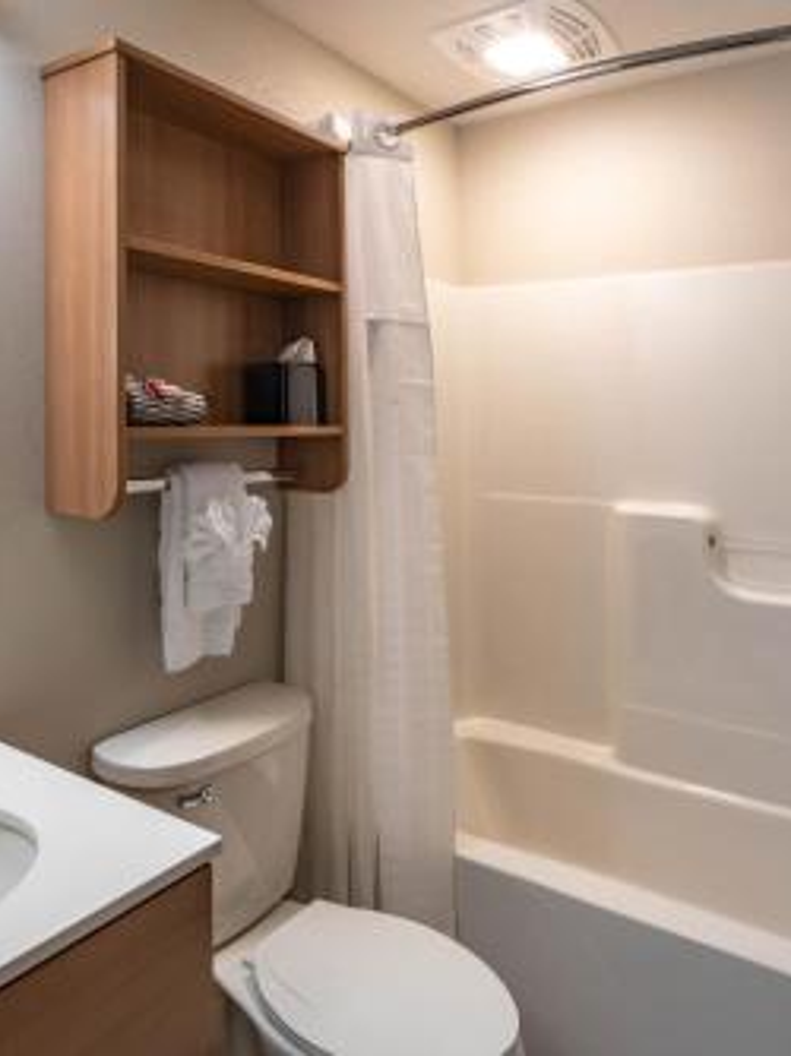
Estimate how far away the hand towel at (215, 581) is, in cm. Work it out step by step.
Edge pixels: (212, 462), (212, 658)
Real span: about 36.0 cm
Span in the image = 658 - 462 = 196 px
Focal length: about 850 px
Distance = focal length * real span / span in the image = 850 * 36.0 / 196 = 156.1 cm
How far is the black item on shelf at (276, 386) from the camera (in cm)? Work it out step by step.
Edge pixels: (243, 392), (324, 392)
Real span: about 16.6 cm
Span in the image = 324 - 243 = 81 px
Distance = focal length * real span / span in the image = 850 * 16.6 / 81 = 174.2 cm
